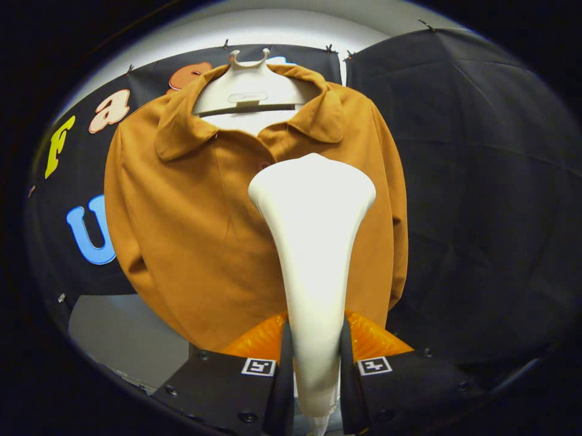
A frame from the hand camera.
[INFO] less depth (point (488,226) vs the shirt at pixel (198,230)): the shirt at pixel (198,230)
[INFO] point (162,304) camera distance: 20.2 cm
[INFO] point (209,143) to the shirt at pixel (198,230) straight line: 11.1 cm
[INFO] depth of point (310,351): 9.4 cm
[INFO] closest between point (209,143) and point (396,324): point (209,143)
[INFO] distance to point (362,90) minus distance to point (293,151): 53.7 cm
